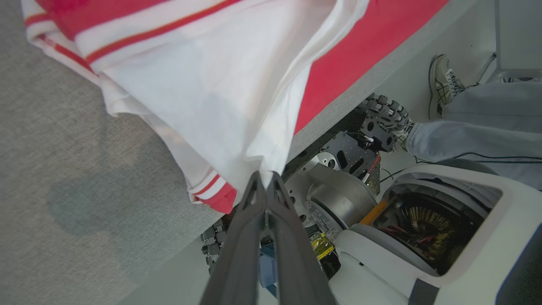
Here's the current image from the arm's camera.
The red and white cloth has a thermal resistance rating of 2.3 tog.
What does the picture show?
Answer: A gripper is pinching a red and white cloth on a grey surface, with a wheeled robot and part of a person nearby.
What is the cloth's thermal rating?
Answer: The cloth's thermal rating is 2.3 tog.
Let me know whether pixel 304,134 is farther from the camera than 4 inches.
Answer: Yes.
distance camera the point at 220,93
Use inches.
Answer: Its depth is about 5.2 inches.
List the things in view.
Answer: Gripper, red and white cloth, grey surface, wheeled robot, person's leg, shoe, cables
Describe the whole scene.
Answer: A dark gripper holds the edge of a red and white cloth over a grey surface. Beyond the surface's edge is a white and grey robot with chunky black wheels. A person's light trousers and a shoe can be seen in the upper right.
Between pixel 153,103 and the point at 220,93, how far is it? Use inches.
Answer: Straight line: 1.5 inches.
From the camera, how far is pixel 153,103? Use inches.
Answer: It's roughly 4.5 inches from the lens.
